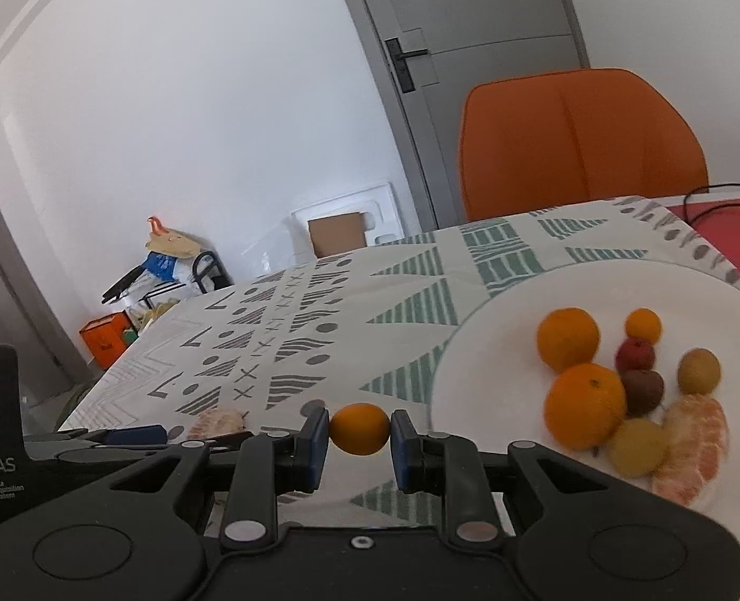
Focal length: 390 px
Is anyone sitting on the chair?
No, the chair is empty.

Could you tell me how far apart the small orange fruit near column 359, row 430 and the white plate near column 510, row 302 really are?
148 mm

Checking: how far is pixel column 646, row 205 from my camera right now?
351 mm

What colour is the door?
The door is grey.

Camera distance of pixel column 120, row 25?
1285 mm

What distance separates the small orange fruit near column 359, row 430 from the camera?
125 mm

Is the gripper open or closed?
The gripper is closed around a small orange fruit.

